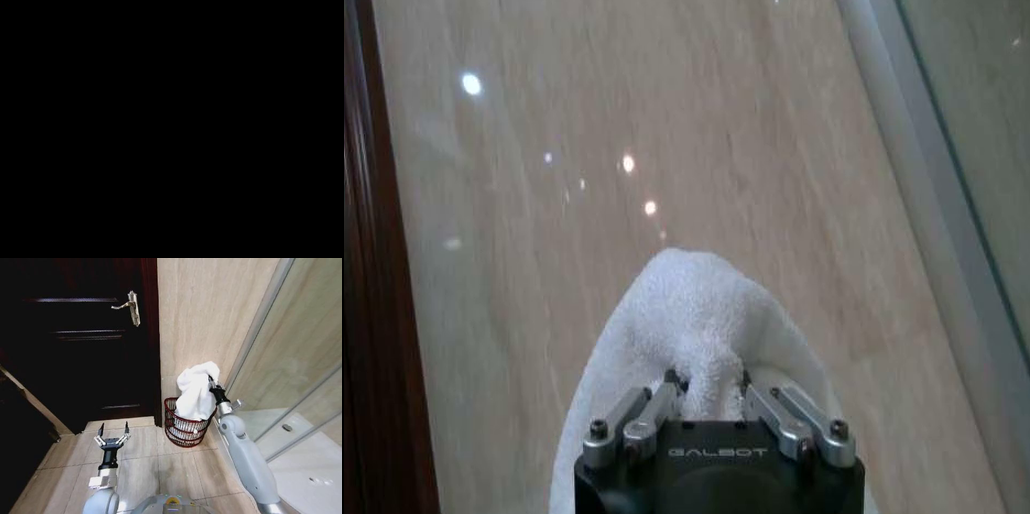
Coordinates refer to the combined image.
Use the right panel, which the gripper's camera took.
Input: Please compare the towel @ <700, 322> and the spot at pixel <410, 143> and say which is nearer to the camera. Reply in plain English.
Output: Out of the towel @ <700, 322> and the spot at pixel <410, 143>, closest to the camera is the towel @ <700, 322>.
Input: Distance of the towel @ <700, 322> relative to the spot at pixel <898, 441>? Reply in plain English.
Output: Straight-line distance, the spot at pixel <898, 441> to the towel @ <700, 322>: 24cm.
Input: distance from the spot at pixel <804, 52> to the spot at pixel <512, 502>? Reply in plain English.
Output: In the real scene, the spot at pixel <804, 52> and the spot at pixel <512, 502> are separated by 45cm, point to point.
